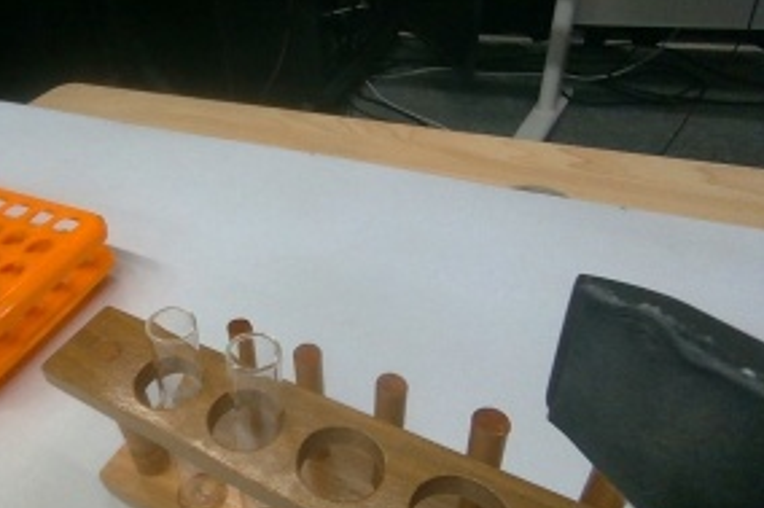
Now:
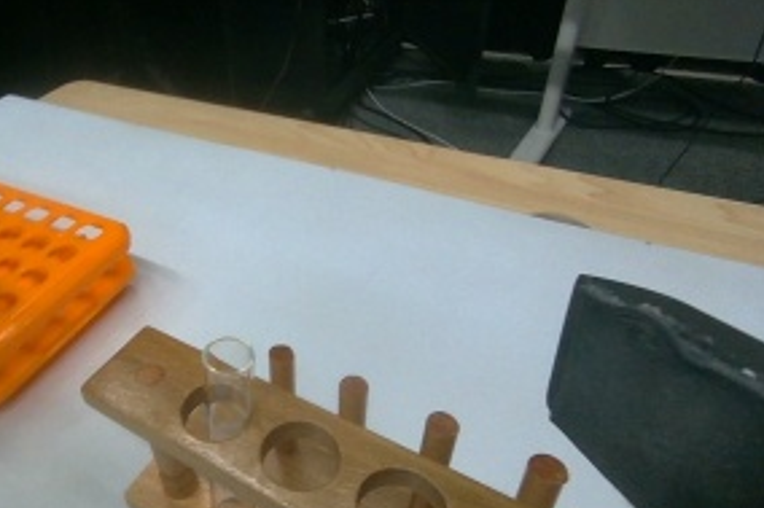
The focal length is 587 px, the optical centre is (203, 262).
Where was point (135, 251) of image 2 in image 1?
[113, 242]
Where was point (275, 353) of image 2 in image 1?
[235, 327]
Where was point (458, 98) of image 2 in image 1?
[457, 83]
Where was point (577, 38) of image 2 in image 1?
[573, 16]
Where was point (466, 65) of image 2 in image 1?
[464, 50]
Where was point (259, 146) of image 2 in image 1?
[242, 136]
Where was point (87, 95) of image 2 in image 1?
[76, 96]
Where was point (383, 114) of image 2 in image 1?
[382, 103]
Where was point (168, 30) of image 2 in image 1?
[162, 31]
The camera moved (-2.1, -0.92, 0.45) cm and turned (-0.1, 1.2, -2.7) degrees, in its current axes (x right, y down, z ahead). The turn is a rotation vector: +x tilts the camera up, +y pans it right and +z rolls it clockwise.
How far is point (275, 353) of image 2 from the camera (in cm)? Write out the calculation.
In image 1: (235, 327)
Lens distortion: small
With the camera's turn undone = (235, 327) rotated by (0.1, -1.2, 2.7) degrees = (220, 327)
Parallax in x = 220 − 275 = -55 px
Pixels from centre = 220 − 203 = 17 px
Depth = (focal length × move right − pixels from centre × move ahead) ÷ parallax = (587 × (-2.1) − 17 × 0.45) ÷ (-55) = (-1232.7 − 7.65) ÷ (-55) = -1240.35 ÷ (-55) = 22.6 cm
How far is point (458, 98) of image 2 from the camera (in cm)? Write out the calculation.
In image 1: (457, 83)
Lens distortion: small
With the camera's turn undone = (457, 83) rotated by (0.1, -1.2, 2.7) degrees = (451, 95)
Parallax in x = 451 − 458 = -7 px, too small to triangulate
Estimated depth ≈ 183.7 cm
